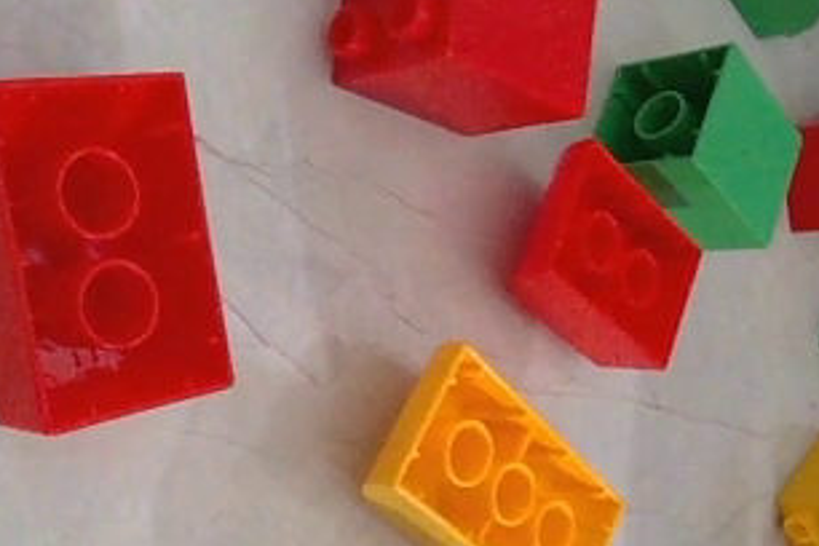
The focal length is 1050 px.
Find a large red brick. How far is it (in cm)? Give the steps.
Position in the image: (86, 255)
Endpoints: (55, 80), (112, 418)
Size in pixels = √((112 − 55)² + (418 − 80)²) = 343 px
Real size ≈ 4.7 cm
Distance from the camera = focal length × real size / size in pixels = 1050 × 4.7 / 343 = 14.4 cm
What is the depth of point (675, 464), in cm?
28.7
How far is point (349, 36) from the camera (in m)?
0.19
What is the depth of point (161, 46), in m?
0.18
